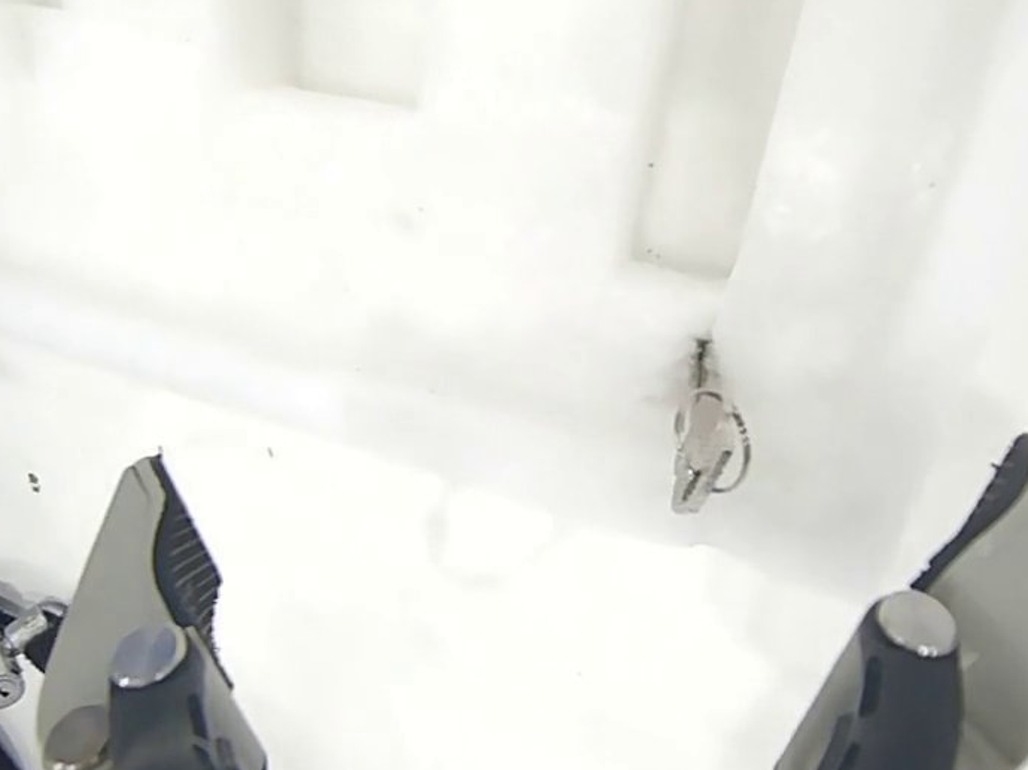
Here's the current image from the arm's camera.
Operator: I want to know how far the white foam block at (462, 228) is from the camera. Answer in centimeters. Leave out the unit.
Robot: 15.8
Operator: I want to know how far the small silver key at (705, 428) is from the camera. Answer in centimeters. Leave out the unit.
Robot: 14.6
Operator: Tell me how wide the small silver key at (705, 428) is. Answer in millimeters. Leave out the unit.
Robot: 15
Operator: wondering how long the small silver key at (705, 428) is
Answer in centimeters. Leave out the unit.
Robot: 3.2
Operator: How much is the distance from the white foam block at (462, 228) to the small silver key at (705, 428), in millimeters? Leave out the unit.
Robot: 69
